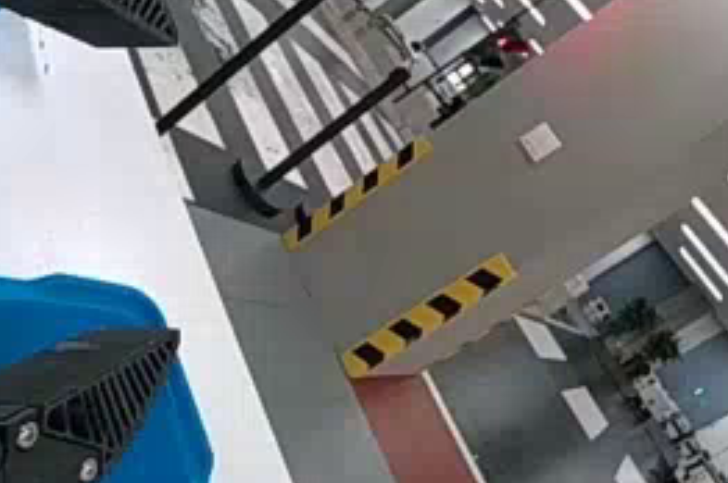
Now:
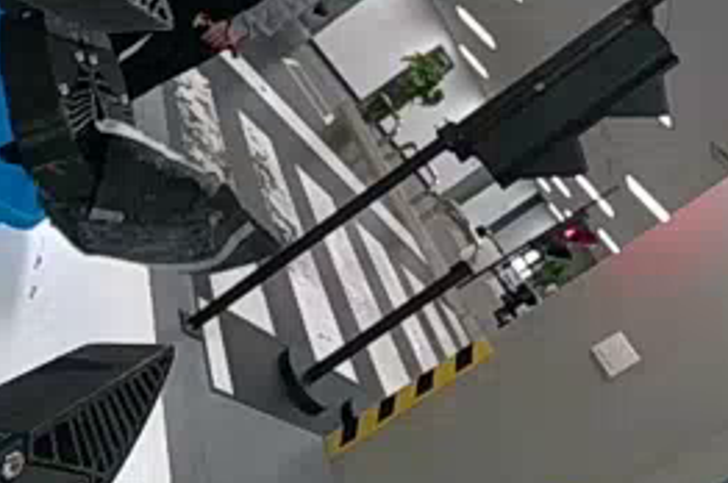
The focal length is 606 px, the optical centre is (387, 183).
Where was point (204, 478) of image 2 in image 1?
hidden
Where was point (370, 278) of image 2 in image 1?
[310, 94]
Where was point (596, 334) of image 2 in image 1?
[523, 126]
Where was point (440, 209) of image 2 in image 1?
[374, 25]
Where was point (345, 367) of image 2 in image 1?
[293, 175]
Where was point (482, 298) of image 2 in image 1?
[418, 110]
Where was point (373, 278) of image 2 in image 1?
[312, 94]
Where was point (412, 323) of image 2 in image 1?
[352, 132]
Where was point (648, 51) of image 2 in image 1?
out of view
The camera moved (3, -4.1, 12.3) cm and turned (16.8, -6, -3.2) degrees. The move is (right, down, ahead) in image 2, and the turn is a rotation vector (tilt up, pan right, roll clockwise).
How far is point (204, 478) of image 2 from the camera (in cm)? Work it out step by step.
Match in image 1: hidden, so can't triangulate
Depth by eye ≈ 171.8 cm
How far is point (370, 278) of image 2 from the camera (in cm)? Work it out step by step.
Match in image 1: (310, 94)
Lens distortion: small
Without the rotation = (310, 94) rotated by (-16.8, 6, 3.2) degrees = (374, 271)
Disparity in y = 271 − 278 = -7 px, too small to triangulate
Depth by eye ≈ 495.3 cm
